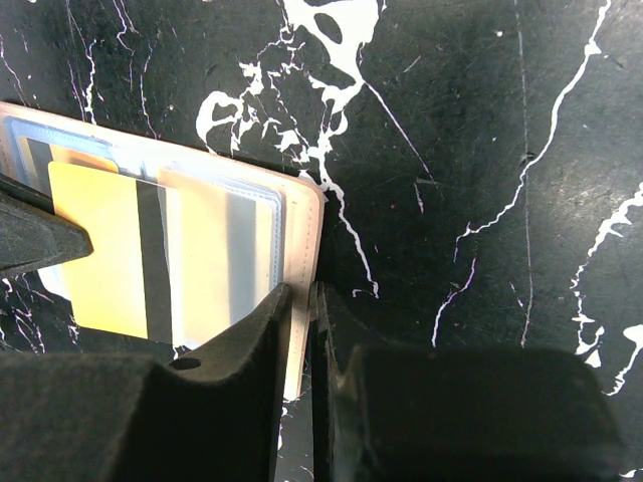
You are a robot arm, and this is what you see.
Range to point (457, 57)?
4.0 inches

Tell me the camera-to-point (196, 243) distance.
6.2 inches

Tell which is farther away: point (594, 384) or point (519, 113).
Point (519, 113)

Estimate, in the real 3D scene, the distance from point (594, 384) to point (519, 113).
3.4 inches

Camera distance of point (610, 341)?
4.7 inches

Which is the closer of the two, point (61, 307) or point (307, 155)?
Point (307, 155)

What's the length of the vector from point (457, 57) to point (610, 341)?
3.8 inches

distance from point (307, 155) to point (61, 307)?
7.7 inches

